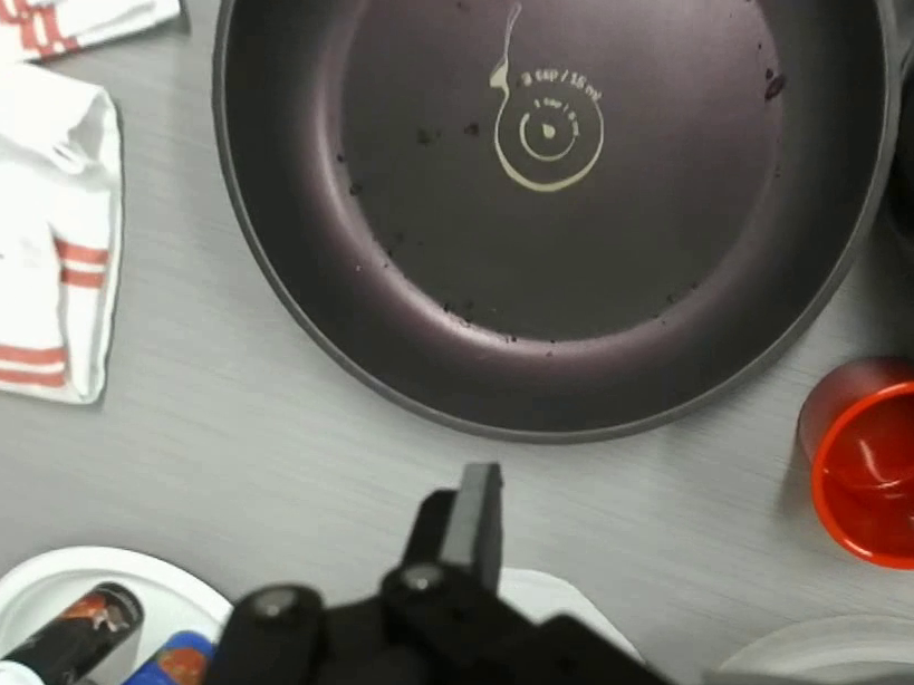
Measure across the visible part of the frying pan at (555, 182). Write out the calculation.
Physical size ≈ 31.1 cm
Edge pixels: (240, 220), (872, 220)
Size in pixels = 872 - 240 = 632 px
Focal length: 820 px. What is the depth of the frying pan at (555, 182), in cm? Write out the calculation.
Distance from the camera = focal length * physical size / size in pixels = 820 * 31.1 / 632 = 40.4 cm
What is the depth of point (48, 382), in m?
0.509
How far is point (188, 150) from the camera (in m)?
0.468
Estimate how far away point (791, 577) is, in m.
0.485
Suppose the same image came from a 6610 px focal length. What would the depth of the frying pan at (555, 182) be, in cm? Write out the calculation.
Distance from the camera = focal length * physical size / size in pixels = 6610 * 31.1 / 632 = 325.3 cm
